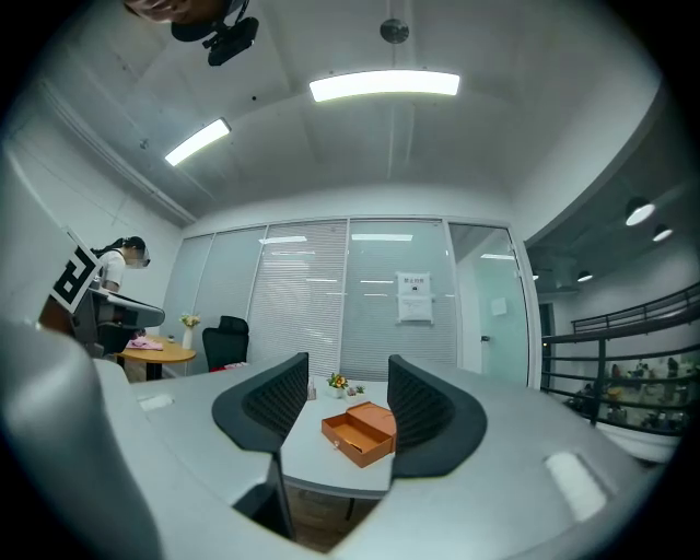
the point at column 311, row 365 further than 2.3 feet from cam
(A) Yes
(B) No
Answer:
A
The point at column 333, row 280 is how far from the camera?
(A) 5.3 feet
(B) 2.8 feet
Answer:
A
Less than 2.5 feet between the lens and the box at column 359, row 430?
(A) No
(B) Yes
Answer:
B
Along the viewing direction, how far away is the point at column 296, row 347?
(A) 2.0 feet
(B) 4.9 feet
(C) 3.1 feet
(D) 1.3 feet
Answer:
B
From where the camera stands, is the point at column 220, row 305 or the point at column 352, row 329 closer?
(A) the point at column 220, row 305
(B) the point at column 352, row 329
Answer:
B
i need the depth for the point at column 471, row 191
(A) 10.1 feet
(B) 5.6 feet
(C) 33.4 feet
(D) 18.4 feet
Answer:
B
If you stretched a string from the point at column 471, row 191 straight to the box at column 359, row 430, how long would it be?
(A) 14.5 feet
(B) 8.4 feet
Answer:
B
